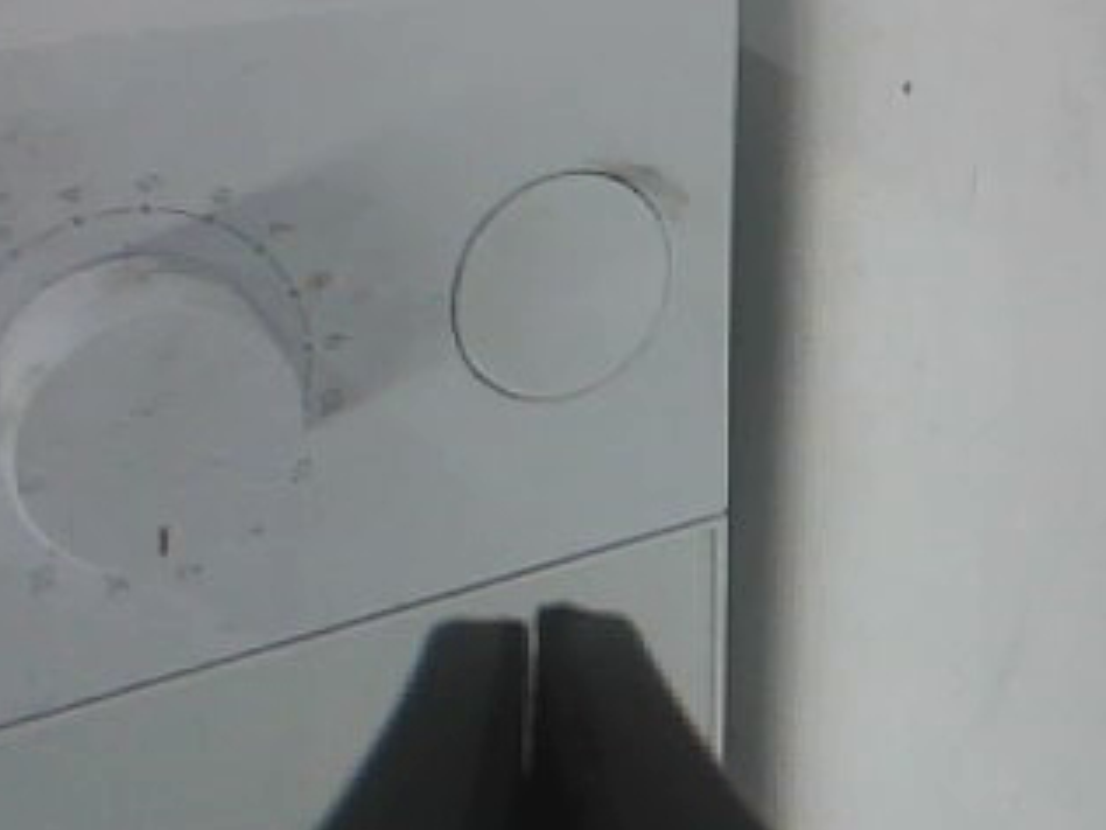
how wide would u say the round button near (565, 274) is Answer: Something like 3.4cm.
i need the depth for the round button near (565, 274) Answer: Approximately 25.0cm.
